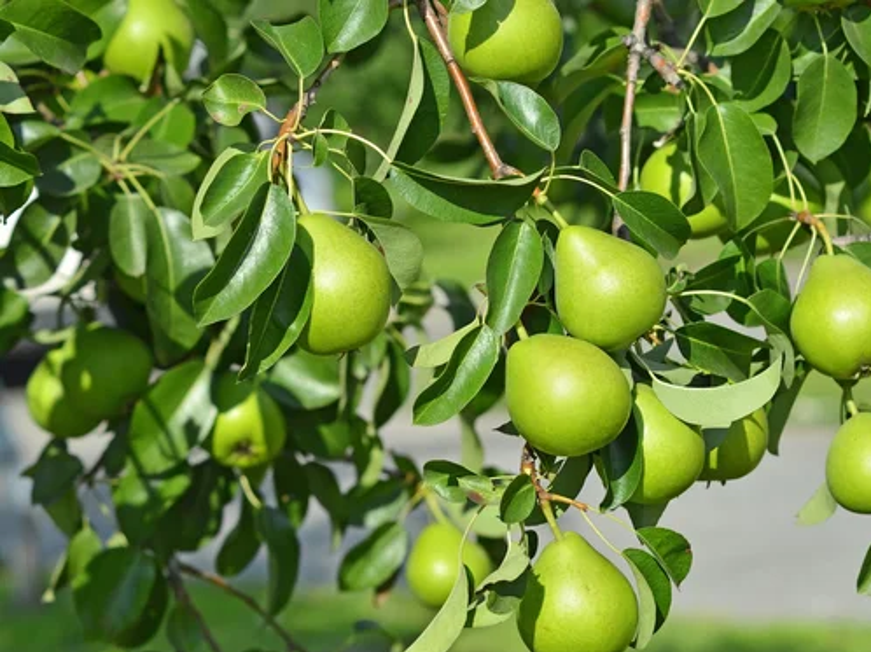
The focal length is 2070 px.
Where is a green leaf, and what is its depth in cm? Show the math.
Location: (174, 284)
Endpoints: (172, 362), (174, 210)
Size in pixels = √((174 − 172)² + (362 − 210)²) = 152 px
True size ≈ 9.8 cm
Depth = focal length × true size ÷ size in pixels = 2070 × 9.8 ÷ 152 = 133.5 cm
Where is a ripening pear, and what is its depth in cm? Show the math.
Location: (343, 289)
Endpoints: (338, 222), (348, 350)
Size in pixels = √((348 − 338)² + (350 − 222)²) = 128 px
True size ≈ 6.3 cm
Depth = focal length × true size ÷ size in pixels = 2070 × 6.3 ÷ 128 = 101.9 cm
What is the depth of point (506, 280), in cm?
103.6
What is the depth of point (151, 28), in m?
1.473
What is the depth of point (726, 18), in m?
1.276
